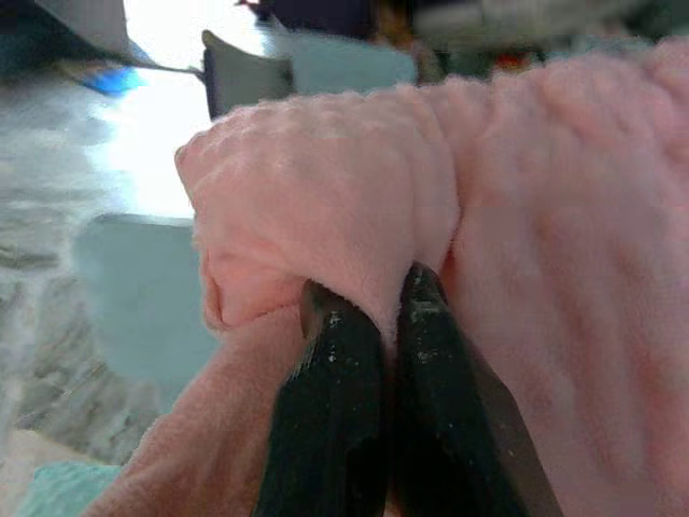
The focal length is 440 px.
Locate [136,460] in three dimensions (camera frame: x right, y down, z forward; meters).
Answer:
(-0.038, 0.036, 0.078)

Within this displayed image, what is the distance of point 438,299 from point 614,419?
4.3 cm

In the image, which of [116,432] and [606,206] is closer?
[606,206]

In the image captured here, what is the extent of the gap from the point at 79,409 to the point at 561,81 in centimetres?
107.7

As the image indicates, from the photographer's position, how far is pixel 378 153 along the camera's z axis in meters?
0.100

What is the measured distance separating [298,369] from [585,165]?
3.75 inches

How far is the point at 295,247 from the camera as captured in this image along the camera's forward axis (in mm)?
90

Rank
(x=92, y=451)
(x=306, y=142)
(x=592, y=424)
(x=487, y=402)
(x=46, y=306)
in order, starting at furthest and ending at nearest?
1. (x=46, y=306)
2. (x=92, y=451)
3. (x=306, y=142)
4. (x=592, y=424)
5. (x=487, y=402)

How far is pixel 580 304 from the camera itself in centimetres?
9.6

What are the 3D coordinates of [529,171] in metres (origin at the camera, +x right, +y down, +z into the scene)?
(0.048, -0.023, 0.117)

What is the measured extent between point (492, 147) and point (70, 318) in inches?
48.55

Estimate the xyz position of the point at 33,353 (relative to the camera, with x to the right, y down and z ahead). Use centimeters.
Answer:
(-72.7, 22.0, 100.4)

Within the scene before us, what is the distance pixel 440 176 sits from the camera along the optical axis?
0.108m

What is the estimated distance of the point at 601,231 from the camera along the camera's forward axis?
10.4cm

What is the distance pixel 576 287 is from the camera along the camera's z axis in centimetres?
9.8

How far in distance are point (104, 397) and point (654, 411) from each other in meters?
1.080

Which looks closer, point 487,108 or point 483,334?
point 483,334

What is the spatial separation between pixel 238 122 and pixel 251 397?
0.084m

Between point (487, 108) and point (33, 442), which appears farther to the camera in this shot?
point (33, 442)

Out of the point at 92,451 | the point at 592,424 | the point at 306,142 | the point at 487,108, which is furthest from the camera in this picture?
the point at 92,451

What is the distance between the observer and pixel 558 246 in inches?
4.08

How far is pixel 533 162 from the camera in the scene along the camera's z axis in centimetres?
11.9

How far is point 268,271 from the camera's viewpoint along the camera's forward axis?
0.097 metres
